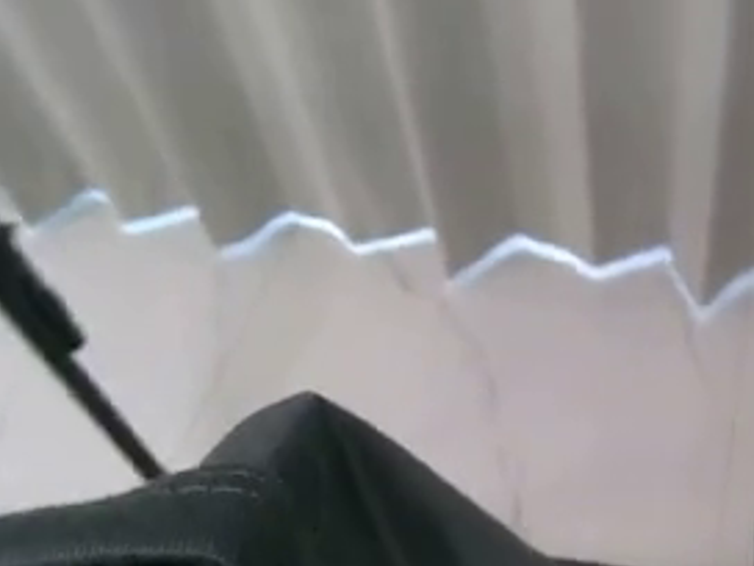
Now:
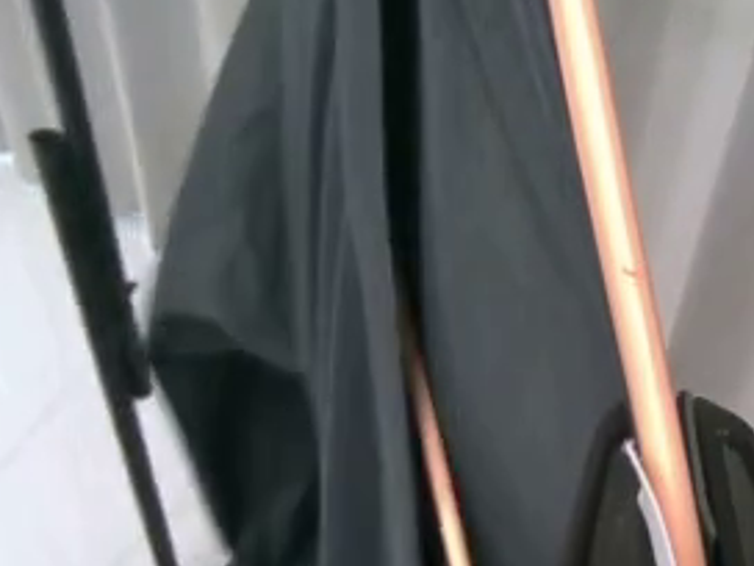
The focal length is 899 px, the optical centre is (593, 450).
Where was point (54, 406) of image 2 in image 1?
[5, 411]
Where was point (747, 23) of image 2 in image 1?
out of view
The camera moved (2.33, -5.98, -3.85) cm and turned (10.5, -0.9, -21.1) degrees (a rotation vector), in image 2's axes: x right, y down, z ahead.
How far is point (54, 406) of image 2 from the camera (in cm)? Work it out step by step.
In image 1: (5, 411)
Lens distortion: too large to triangulate
Estimated depth: about 140.9 cm
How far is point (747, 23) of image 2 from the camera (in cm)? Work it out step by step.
In image 1: out of view, so can't triangulate
Estimated depth: about 97.9 cm
